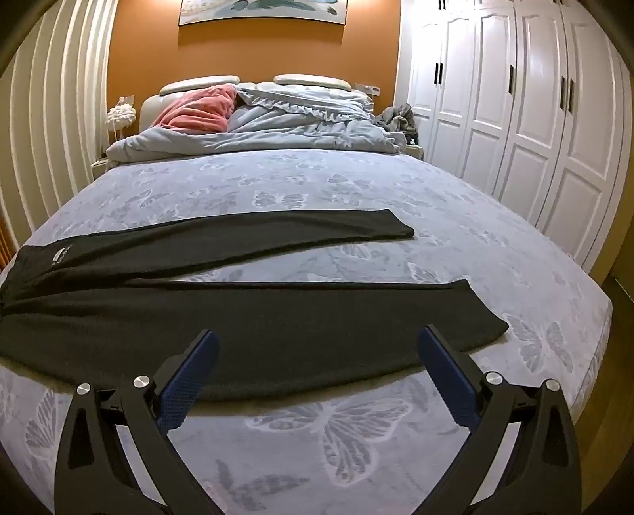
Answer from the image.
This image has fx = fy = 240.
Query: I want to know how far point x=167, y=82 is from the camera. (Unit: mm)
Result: 1366 mm
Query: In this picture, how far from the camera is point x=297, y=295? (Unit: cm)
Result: 29.6 cm
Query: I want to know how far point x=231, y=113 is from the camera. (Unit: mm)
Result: 1197 mm
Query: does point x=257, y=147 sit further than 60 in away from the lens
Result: No
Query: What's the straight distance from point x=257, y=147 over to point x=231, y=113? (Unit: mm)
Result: 416 mm
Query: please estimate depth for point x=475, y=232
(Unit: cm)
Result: 49.3 cm
